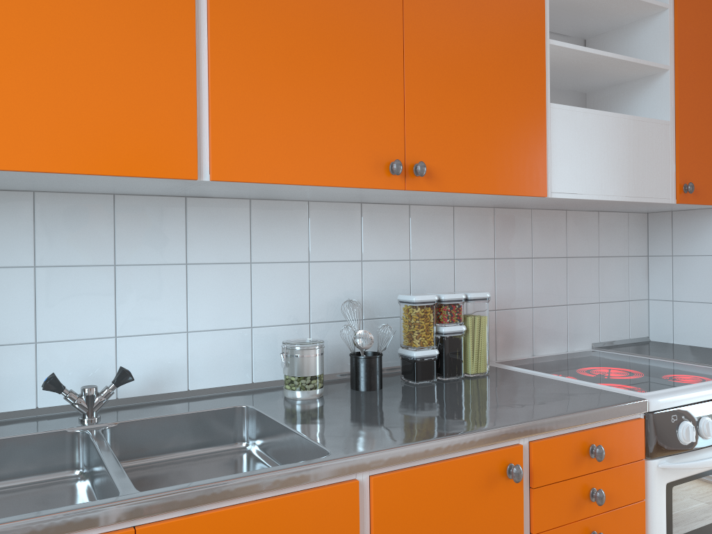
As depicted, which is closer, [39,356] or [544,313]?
[39,356]

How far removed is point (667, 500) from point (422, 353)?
0.75 metres

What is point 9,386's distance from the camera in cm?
148

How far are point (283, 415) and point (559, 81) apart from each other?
1626 mm

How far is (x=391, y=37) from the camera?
5.19ft

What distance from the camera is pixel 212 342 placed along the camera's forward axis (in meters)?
1.72

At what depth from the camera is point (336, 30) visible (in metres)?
1.50

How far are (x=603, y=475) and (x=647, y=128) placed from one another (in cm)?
121

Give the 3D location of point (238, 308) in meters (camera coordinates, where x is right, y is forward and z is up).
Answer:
(-0.28, 1.76, -0.14)

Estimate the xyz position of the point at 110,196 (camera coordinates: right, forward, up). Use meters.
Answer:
(-0.59, 1.59, 0.16)

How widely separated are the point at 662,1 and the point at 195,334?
196 centimetres

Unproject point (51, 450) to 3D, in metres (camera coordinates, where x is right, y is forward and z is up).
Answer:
(-0.64, 1.37, -0.42)

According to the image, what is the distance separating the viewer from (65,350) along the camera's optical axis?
1541 mm

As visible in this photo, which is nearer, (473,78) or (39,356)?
(39,356)

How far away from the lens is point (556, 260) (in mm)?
2379

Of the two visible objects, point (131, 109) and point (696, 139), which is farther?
point (696, 139)

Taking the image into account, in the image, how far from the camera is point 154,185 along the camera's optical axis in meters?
1.44

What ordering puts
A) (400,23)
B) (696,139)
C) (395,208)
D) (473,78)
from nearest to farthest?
(400,23)
(473,78)
(395,208)
(696,139)

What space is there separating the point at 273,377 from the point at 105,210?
2.18 feet

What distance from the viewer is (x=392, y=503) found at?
47.5 inches

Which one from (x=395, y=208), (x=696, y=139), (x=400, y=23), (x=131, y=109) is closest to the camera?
(x=131, y=109)

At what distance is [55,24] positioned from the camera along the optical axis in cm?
120

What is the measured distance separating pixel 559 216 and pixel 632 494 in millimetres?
1131
